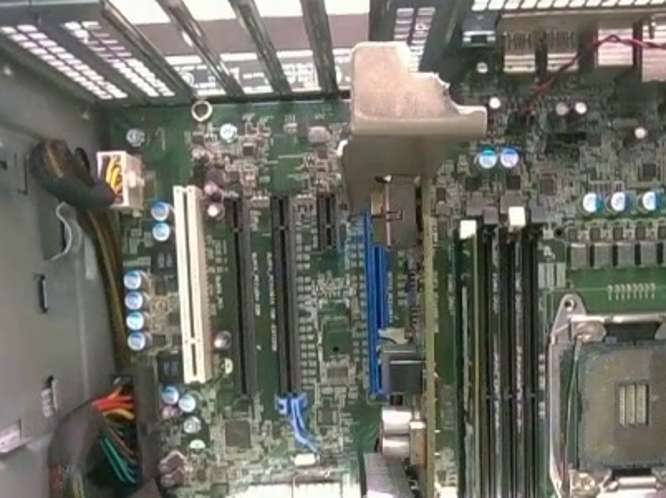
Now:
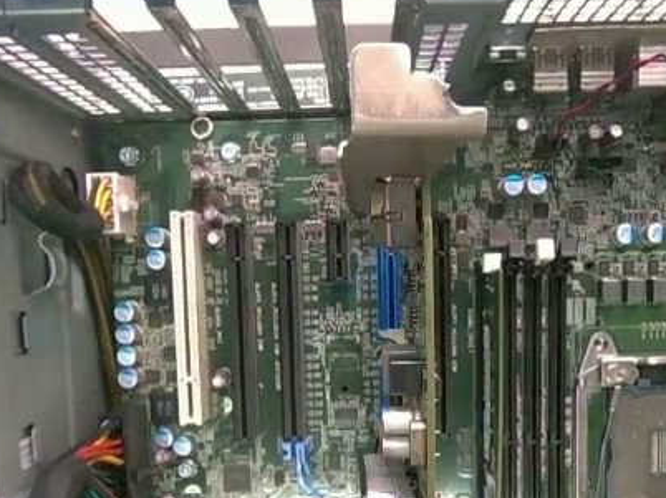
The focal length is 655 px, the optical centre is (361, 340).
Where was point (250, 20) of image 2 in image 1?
[244, 8]
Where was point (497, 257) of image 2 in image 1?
[473, 224]
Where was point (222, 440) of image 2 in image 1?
[224, 398]
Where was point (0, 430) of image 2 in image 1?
[25, 379]
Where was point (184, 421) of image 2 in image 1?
[189, 379]
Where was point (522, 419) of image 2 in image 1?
[499, 375]
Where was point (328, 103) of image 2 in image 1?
[317, 86]
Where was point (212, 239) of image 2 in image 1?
[212, 212]
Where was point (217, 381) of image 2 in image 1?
[218, 343]
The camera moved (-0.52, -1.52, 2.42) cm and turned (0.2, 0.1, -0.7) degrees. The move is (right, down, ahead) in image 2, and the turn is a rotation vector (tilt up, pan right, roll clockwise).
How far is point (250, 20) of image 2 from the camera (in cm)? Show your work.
In image 1: (244, 8)
Lens distortion: small
Corrected for the turn = (244, 8) rotated by (-0.2, -0.1, 0.7) degrees = (247, 9)
Disparity in y = 9 - 20 = -11 px
Pixels from centre = 9 - 340 = -331 px
Depth = (focal length · move down - pixels from centre · move ahead) / disparity = (655 · (-1.52) - (-331) · 2.42) / (-11) = (-995.6 - (-801.02)) / (-11) = -194.58 / (-11) = 17.7 cm
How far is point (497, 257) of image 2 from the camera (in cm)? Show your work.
In image 1: (473, 224)
Lens distortion: small
Corrected for the turn = (473, 224) rotated by (-0.2, -0.1, 0.7) degrees = (473, 228)
Disparity in y = 228 - 257 = -29 px
Pixels from centre = 228 - 340 = -112 px
Depth = (focal length · move down - pixels from centre · move ahead) / disparity = (655 · (-1.52) - (-112) · 2.42) / (-29) = (-995.6 - (-271.04)) / (-29) = -724.56 / (-29) = 25.0 cm
